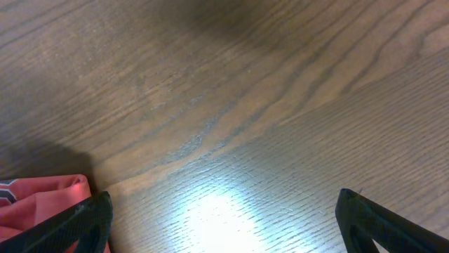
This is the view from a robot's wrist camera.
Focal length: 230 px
(1) Where's the fabric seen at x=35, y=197 relative to the claw, left or right?
Solution: left
(2) I need the approach-axis distance from the fingertips to the fabric. Answer in centimetres. Number only.
Solution: 10.4
